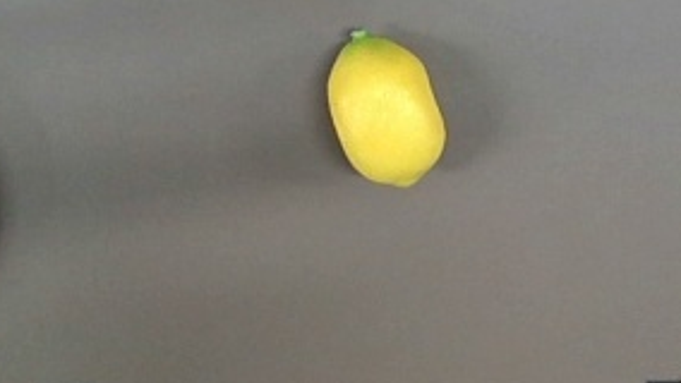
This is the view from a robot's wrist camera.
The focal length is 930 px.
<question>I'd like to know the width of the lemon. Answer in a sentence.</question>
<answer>The physical width of the lemon comes out to 58 millimeters.</answer>
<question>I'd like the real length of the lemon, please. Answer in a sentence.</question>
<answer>At its longest, the lemon measures roughly 92 millimeters.</answer>
